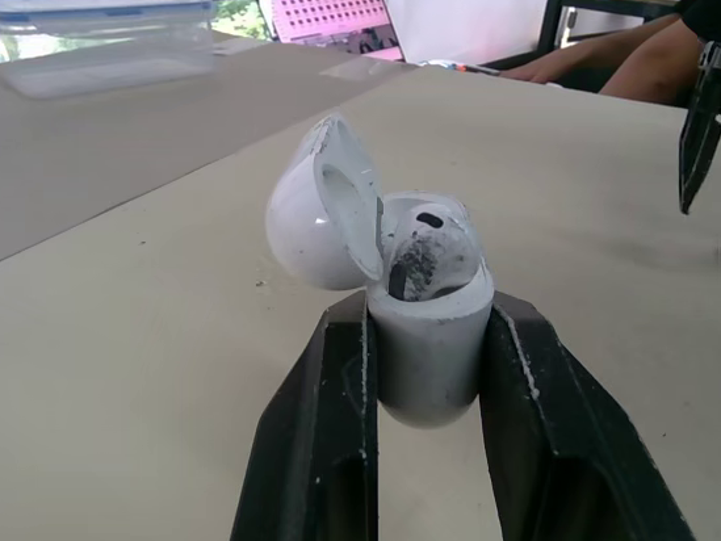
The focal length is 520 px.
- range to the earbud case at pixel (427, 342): 7 centimetres.
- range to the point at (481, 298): 8 centimetres.
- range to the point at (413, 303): 7 centimetres.
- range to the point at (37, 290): 23 centimetres.
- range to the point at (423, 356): 8 centimetres.
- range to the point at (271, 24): 94 centimetres.
